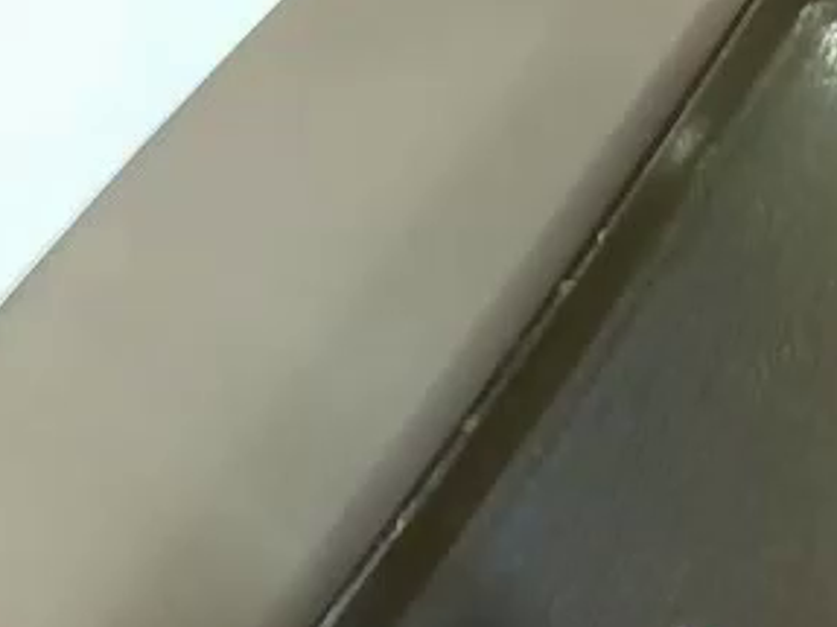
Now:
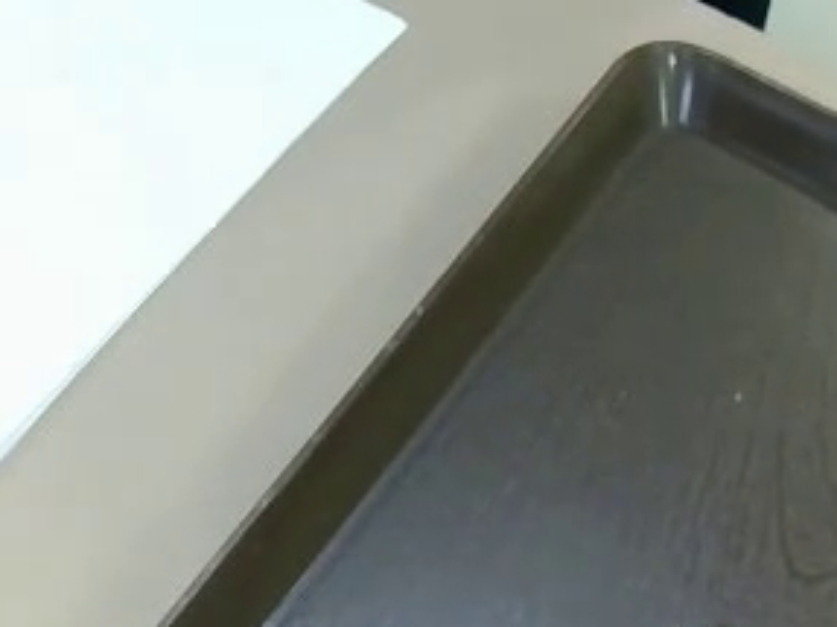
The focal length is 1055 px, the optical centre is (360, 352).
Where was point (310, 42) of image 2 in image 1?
out of view
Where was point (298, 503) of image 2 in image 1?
[435, 513]
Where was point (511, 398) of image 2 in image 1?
[674, 351]
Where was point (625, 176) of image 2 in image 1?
[787, 60]
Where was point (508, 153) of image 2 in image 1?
[642, 0]
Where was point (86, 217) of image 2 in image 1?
[27, 17]
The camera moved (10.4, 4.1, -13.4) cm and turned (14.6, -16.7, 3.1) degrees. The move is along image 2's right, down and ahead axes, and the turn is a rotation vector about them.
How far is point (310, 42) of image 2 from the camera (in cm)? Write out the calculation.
Same point in image 1: out of view, so can't triangulate
Depth by eye ≈ 44.8 cm
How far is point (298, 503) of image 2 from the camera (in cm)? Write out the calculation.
Same point in image 1: (435, 513)
Lens distortion: small
With the camera's turn undone = (435, 513) rotated by (-14.6, 16.7, -3.1) degrees = (800, 816)
Shift in x = 800 − 298 = 502 px
Pixels from centre = 800 − 360 = 440 px
Depth = (focal length × move right − pixels from centre × move ahead) ÷ shift = (1055 × 10.4 − 440 × (-13.4)) ÷ 502 = (10972 − (-5896)) ÷ 502 = 16868 ÷ 502 = 33.6 cm
